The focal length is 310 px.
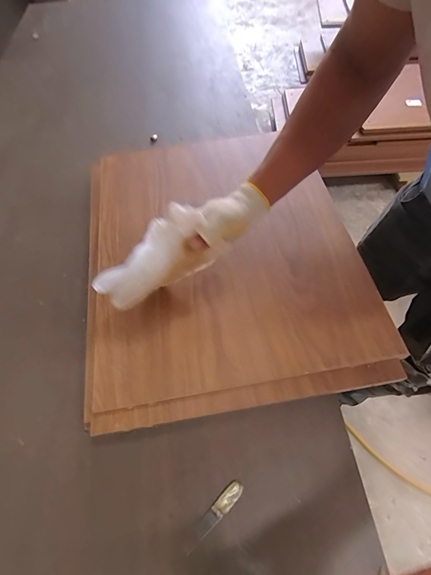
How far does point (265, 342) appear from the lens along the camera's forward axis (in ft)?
1.561

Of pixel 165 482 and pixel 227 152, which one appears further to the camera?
pixel 227 152

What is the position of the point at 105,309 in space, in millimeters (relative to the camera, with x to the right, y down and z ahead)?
(-183, 37, 513)

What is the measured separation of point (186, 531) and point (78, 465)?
18.7 cm

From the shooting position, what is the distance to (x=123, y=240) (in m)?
0.589

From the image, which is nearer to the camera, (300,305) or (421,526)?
(300,305)

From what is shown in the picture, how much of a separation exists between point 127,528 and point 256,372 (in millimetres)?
277

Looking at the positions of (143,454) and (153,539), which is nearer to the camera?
(153,539)

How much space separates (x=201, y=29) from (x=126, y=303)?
4.188 ft

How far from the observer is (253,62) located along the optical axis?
2.133m

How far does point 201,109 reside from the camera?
0.893m

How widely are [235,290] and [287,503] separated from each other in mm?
316

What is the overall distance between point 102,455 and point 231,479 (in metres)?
0.200

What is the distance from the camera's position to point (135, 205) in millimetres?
639

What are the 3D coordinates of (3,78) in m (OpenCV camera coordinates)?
(-0.648, -0.636, 0.943)

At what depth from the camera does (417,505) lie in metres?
0.914

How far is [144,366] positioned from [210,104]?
0.780m

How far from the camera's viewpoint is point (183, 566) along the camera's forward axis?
39.6cm

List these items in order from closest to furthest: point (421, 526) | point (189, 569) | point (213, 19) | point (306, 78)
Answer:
point (189, 569)
point (421, 526)
point (213, 19)
point (306, 78)

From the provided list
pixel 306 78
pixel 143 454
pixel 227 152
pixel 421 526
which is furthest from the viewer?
pixel 306 78

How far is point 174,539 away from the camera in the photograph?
41.2cm

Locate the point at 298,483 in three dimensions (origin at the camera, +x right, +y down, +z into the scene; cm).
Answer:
(11.7, 27.7, 43.6)

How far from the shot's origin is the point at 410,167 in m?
1.378
